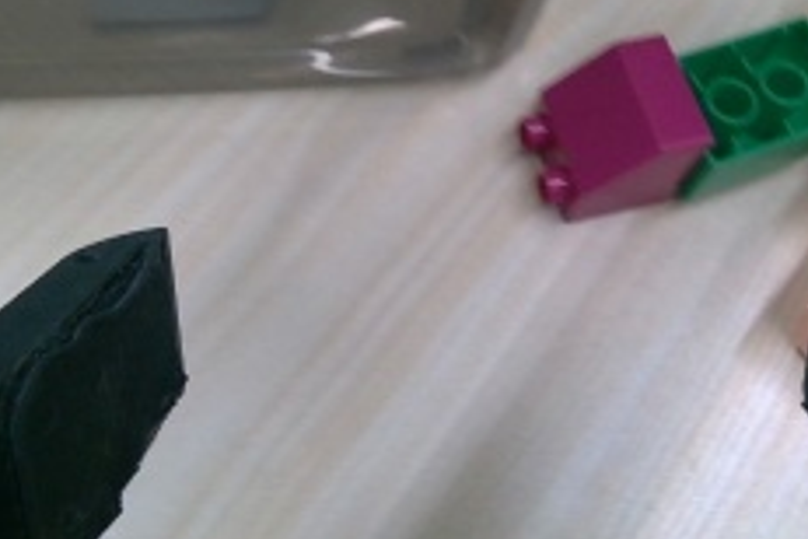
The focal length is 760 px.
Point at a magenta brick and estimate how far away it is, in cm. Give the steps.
Pixel: (624, 124)
Opposite edges: (542, 161), (698, 99)
Apparent size = √((698 - 542)² + (161 - 99)²) = 168 px
True size ≈ 4.2 cm
Depth = focal length × true size / apparent size = 760 × 4.2 / 168 = 19.0 cm
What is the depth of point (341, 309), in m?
0.18
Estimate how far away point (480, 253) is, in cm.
19.2
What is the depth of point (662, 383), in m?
0.18
